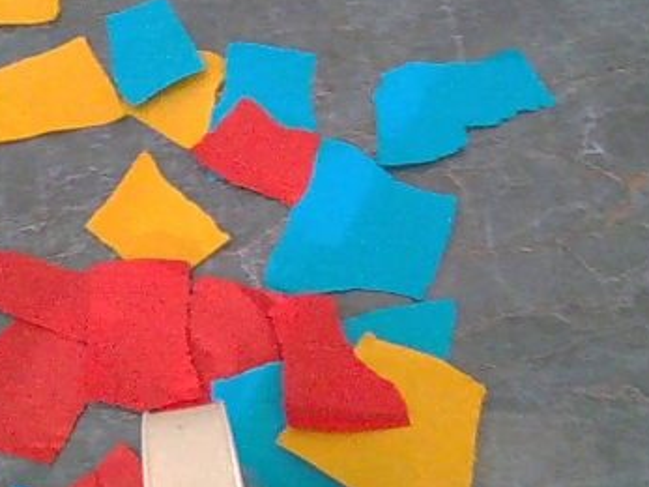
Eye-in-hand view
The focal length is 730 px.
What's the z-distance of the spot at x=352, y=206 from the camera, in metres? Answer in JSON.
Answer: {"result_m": 0.293}
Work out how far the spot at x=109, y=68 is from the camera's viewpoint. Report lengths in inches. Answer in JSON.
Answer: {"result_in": 12.8}
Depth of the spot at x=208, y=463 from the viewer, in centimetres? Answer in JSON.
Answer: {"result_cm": 16.4}
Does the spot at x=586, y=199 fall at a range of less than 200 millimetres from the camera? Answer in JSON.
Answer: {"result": false}
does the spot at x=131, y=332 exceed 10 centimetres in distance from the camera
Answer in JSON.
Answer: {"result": true}
